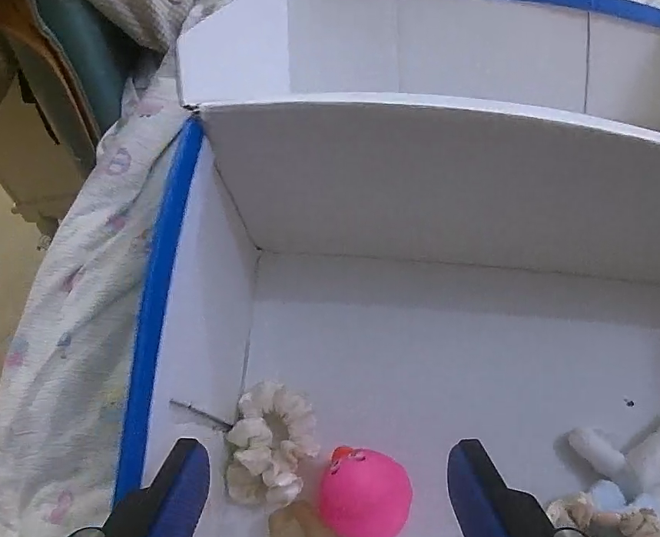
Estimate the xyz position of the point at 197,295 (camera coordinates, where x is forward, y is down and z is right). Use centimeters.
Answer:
(18.7, 1.0, -5.4)

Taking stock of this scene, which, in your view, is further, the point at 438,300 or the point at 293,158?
the point at 438,300

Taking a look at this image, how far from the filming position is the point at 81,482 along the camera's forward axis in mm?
241

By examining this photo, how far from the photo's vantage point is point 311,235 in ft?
0.86

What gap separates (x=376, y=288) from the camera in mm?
272

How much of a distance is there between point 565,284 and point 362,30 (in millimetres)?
251

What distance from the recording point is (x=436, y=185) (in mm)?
210

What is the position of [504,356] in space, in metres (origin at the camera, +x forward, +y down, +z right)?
(0.248, 0.047, 0.097)

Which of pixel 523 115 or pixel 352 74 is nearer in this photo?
pixel 523 115

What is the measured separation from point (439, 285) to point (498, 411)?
0.08m

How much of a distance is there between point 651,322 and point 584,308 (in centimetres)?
5.0

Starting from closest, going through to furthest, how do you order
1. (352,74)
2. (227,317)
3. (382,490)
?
(382,490), (227,317), (352,74)

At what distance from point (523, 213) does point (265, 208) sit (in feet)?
0.42

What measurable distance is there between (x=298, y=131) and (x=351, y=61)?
0.22m

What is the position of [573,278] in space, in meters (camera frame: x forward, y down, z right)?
(0.264, 0.003, 0.149)

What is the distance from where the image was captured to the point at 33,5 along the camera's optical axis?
1.040 ft

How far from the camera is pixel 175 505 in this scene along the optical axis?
0.287 ft

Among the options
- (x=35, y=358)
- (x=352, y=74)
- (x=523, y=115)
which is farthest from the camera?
(x=352, y=74)

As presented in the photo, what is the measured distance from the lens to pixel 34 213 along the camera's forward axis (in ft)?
3.06

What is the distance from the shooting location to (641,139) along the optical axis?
0.519 feet

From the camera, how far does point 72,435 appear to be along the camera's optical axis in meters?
0.26

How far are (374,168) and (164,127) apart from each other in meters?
0.27

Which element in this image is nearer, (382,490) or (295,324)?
(382,490)
